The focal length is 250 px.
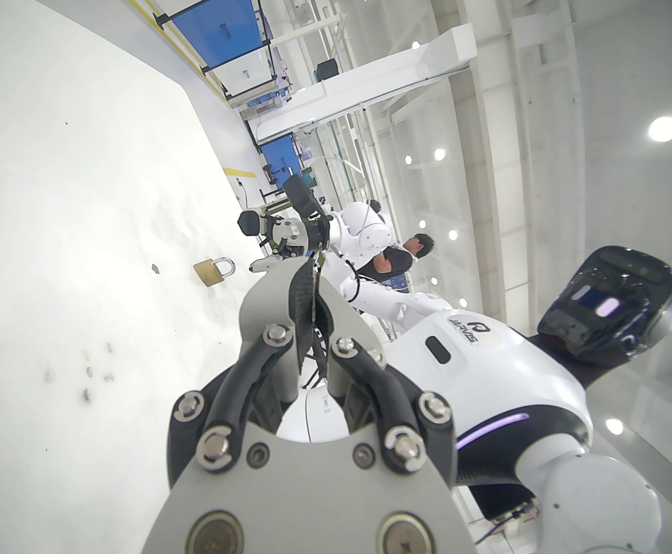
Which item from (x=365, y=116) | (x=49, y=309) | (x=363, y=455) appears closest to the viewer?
(x=363, y=455)

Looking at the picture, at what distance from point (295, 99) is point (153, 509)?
16.102 feet

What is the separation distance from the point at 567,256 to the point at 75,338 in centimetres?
448.6

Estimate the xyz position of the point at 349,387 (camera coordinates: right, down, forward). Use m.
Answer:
(0.011, 0.037, 0.085)

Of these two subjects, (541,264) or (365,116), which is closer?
(541,264)

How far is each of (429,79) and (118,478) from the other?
15.873 ft

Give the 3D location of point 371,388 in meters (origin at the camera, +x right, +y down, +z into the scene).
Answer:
(0.016, 0.033, 0.076)

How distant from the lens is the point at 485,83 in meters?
2.923

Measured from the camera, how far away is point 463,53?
279.5 centimetres

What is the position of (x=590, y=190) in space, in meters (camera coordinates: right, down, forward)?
(2.960, -0.971, 2.487)

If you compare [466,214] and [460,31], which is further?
[466,214]

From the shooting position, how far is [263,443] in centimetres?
6.2

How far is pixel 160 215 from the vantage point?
14.99 inches

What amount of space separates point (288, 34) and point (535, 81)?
12.839 feet

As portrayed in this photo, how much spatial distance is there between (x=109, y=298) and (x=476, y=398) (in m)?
0.469

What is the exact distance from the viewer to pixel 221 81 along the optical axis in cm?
404.1

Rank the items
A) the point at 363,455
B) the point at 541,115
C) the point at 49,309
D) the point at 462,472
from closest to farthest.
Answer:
the point at 363,455 → the point at 49,309 → the point at 462,472 → the point at 541,115

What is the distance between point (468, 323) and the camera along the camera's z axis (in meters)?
0.438

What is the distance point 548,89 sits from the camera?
249.9cm

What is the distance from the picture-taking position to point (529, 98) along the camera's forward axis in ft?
8.987

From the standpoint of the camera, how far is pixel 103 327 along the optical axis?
225mm

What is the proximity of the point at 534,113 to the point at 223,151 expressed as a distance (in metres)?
3.895

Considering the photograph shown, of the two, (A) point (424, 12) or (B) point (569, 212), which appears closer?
(B) point (569, 212)
